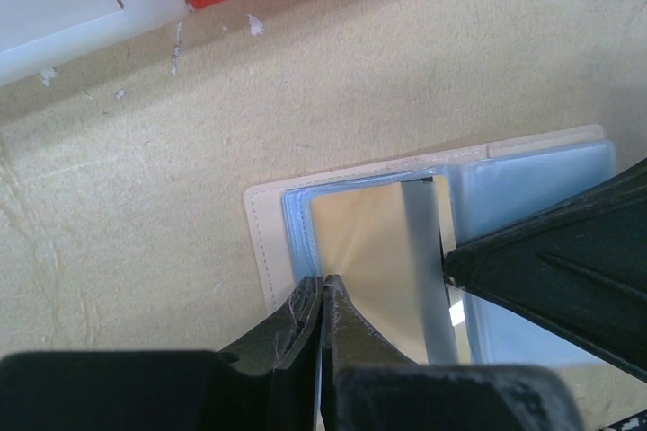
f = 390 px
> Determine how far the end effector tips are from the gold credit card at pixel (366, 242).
1.0 inches.
